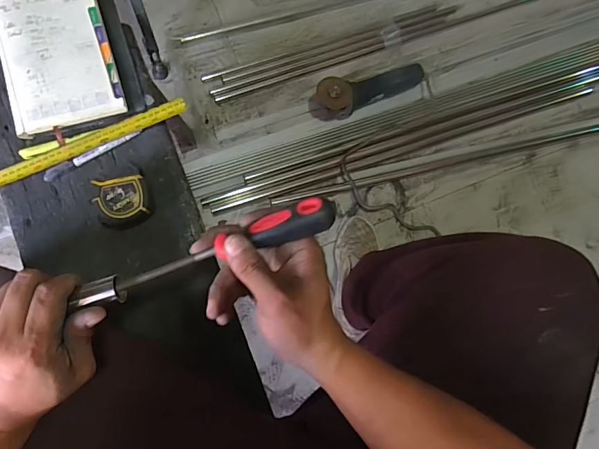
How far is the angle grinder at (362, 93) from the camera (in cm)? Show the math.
Edges: (309, 98), (423, 80)
Physical size across the line of sight ≈ 28.2 cm
Size in pixels = √((423 - 309)² + (98 - 80)²) = 115 px
Focal length ≈ 410 px
Depth = focal length · physical size / size in pixels = 410 · 28.2 / 115 = 100.5 cm
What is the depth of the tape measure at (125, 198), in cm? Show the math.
Edges: (91, 201), (153, 201)
Physical size across the line of sight ≈ 8.4 cm
Size in pixels = 153 - 91 = 62 px
Depth = focal length · physical size / size in pixels = 410 · 8.4 / 62 = 55.5 cm
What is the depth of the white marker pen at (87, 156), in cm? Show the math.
Edges: (43, 178), (139, 131)
Physical size across the line of sight ≈ 15.2 cm
Size in pixels = √((139 - 43)² + (178 - 131)²) = 107 px
Depth = focal length · physical size / size in pixels = 410 · 15.2 / 107 = 58.2 cm
